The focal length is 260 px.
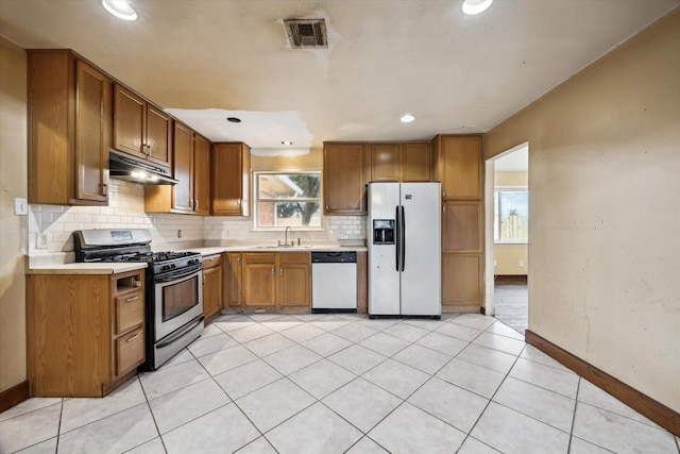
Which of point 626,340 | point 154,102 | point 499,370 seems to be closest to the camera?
point 626,340

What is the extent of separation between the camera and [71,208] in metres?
2.13

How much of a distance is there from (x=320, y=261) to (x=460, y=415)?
225cm

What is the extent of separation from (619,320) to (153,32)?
3.59 metres

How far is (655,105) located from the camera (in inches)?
63.1

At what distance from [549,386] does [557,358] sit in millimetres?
503

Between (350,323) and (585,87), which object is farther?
(350,323)

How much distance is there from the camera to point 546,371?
2115 millimetres

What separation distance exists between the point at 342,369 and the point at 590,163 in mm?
2510

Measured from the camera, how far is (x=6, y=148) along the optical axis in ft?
5.66

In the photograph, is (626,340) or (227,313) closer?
(626,340)

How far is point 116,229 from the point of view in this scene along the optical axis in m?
2.51

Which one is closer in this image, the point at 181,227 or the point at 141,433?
the point at 141,433

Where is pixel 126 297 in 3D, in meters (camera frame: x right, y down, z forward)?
(-1.59, 0.52, 1.97)

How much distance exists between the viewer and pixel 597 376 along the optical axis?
192 cm

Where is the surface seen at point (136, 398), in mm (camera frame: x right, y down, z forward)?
(-1395, 1173, 1806)

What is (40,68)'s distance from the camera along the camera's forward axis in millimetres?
1848

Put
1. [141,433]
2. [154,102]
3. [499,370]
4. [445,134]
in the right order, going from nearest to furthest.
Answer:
[141,433] < [499,370] < [154,102] < [445,134]

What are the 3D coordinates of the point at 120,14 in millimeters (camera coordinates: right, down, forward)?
(-1252, -1212, 1502)

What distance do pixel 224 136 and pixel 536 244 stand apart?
3891 mm

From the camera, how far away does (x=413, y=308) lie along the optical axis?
3.29m

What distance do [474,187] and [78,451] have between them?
412 cm

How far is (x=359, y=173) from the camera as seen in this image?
3799 mm
